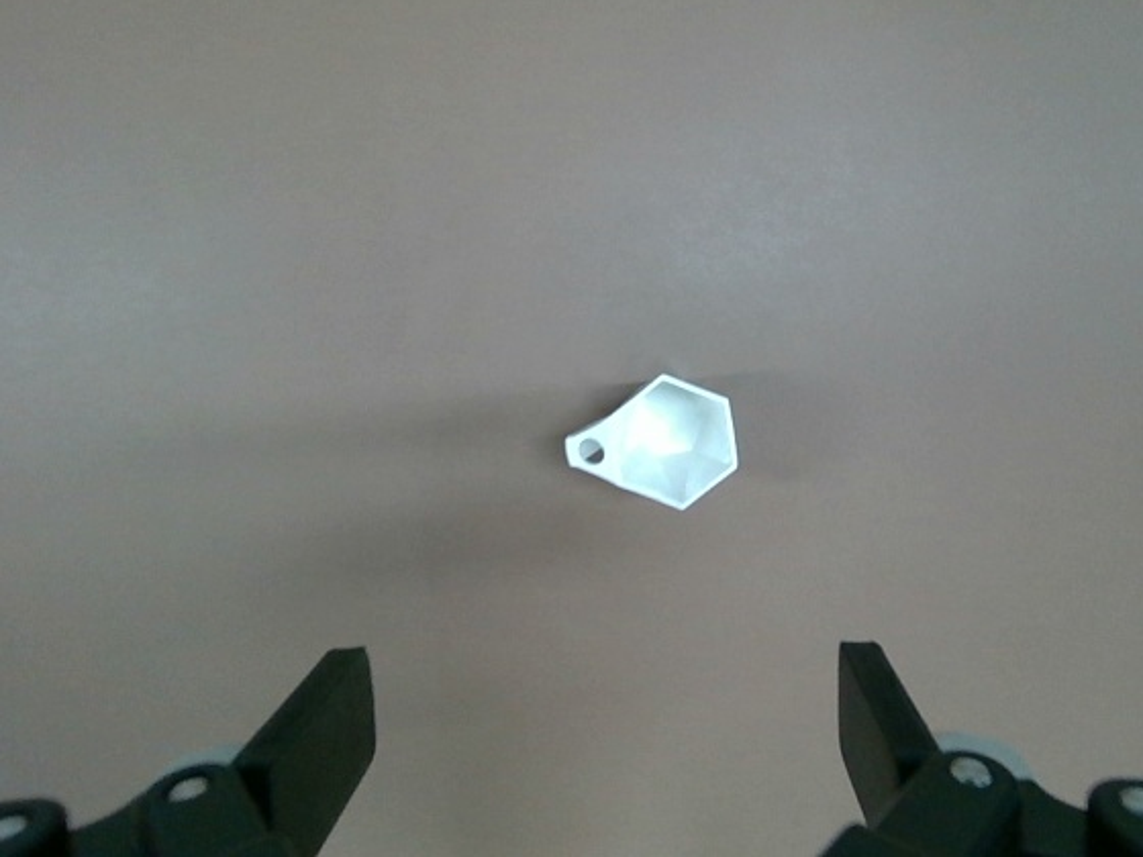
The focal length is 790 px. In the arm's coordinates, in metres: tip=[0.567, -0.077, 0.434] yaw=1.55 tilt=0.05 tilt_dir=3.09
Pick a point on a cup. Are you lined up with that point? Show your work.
Cup: pixel (670, 443)
Where the gripper would land: (637, 412)
Gap right in the image: about 0.024 m
Gap up in the image: about -0.025 m
Image right, in the arm's axes = (cos(yaw), sin(yaw)) = (cos(1.55), sin(1.55)) = (0.021, 1.000)
Image up, in the arm's axes = (-sin(yaw), cos(yaw)) = (-1.000, 0.021)
Move = gap right * image right + gap up * image up = 0.024 * (0.021, 1.000) + (-0.025) * (-1.000, 0.021) = (0.026, 0.023) m
Goal = tip + move = (0.567, -0.077) + (0.026, 0.023) = (0.593, -0.054) m
Distance to move = sqrt(0.026^2 + 0.023^2) = 0.035 m
Lined up (within 0.02 m)? 0.035 >= 0.02, so no
